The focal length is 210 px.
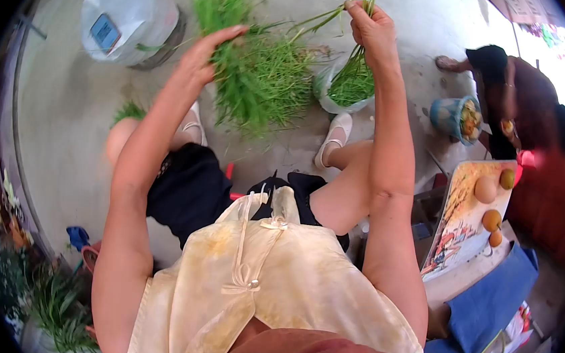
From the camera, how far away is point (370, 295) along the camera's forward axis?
0.186 meters

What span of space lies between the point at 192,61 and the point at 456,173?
57.8cm

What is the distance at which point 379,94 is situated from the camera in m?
0.281

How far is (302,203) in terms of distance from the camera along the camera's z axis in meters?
0.505

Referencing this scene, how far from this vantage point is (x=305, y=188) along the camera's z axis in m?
0.550

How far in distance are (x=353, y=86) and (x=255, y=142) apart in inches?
17.46

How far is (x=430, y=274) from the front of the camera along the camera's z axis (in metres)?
0.467

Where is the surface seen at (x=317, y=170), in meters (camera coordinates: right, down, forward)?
(0.151, -0.025, 0.885)

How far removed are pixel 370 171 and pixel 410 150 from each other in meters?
0.088

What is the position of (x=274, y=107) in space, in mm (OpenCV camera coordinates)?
(-29, -261, 751)

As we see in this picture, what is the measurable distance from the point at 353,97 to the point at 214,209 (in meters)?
0.638

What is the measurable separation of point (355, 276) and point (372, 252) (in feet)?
0.207

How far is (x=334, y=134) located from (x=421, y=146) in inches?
20.45

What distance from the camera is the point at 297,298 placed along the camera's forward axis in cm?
18.7

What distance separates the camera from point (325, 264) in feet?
0.829

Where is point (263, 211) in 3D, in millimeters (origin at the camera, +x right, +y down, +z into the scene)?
(-43, 79, 457)

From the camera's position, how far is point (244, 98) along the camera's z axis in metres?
0.315

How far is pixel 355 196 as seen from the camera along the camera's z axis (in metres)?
0.428
